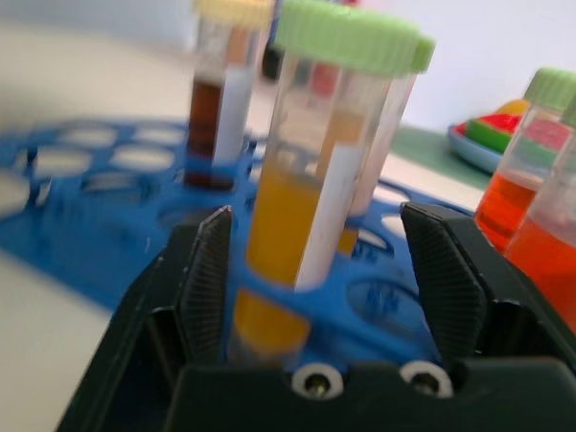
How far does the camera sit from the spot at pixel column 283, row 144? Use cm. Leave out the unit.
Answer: 9.3
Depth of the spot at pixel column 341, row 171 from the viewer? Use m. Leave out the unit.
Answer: 0.091
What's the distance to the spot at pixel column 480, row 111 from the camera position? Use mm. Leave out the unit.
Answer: 591
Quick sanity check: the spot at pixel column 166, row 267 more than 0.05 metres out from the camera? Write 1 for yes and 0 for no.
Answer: 1
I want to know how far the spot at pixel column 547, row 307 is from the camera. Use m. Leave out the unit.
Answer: 0.064
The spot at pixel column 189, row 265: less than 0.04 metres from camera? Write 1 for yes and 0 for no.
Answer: 0
